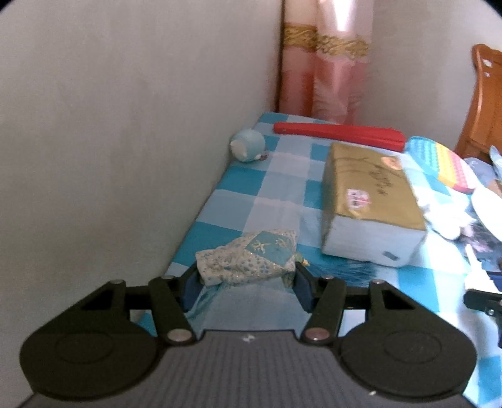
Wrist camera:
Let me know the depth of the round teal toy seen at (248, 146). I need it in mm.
307 millimetres

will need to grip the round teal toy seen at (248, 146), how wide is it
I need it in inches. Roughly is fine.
2 inches

